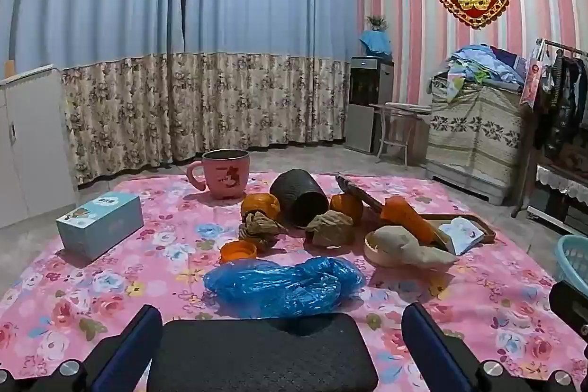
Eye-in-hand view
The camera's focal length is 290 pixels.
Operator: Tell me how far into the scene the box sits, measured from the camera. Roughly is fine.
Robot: 0.31 metres
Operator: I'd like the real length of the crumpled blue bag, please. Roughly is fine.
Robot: 0.14 metres
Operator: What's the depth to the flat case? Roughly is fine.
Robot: 0.18 metres
